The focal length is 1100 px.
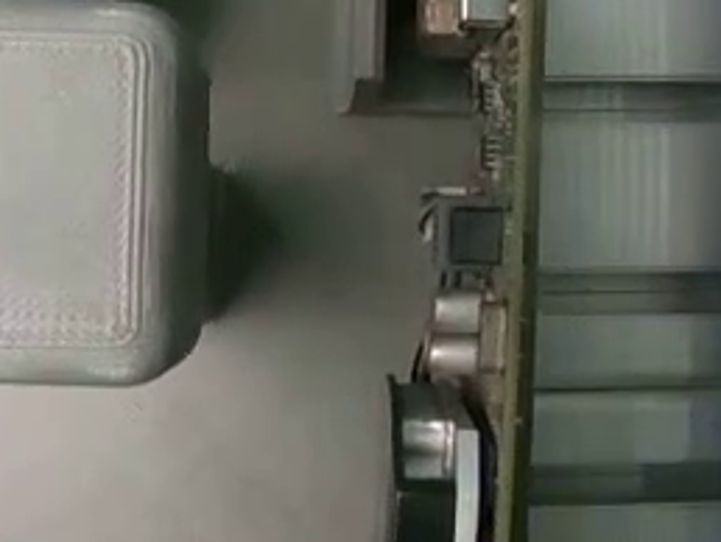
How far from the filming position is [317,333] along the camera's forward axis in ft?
0.728

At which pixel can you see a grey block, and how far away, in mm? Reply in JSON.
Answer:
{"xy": [6, 182], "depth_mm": 79}

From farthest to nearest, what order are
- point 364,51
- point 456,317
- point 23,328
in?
point 364,51 → point 456,317 → point 23,328

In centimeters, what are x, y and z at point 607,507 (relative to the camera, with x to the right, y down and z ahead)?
(5.1, 4.9, 22.8)

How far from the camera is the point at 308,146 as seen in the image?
22.2 cm

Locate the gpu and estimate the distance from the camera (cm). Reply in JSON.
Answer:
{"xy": [431, 493], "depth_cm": 14.7}

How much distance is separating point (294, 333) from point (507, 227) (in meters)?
0.085

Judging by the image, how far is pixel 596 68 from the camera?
8.93 inches

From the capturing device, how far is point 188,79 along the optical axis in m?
0.084

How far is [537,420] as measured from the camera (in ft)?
0.748

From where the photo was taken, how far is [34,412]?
22.0 cm

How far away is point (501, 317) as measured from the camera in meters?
0.146

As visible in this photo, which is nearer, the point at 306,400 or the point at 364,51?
the point at 364,51

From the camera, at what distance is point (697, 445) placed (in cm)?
22.8

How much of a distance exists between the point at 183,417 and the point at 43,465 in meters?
0.029

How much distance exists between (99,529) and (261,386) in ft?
0.142

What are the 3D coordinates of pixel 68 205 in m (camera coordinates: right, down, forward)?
(-0.021, -0.005, 0.079)

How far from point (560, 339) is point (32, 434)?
0.357 feet

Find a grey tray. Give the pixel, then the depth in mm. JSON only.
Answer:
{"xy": [269, 403], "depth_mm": 222}
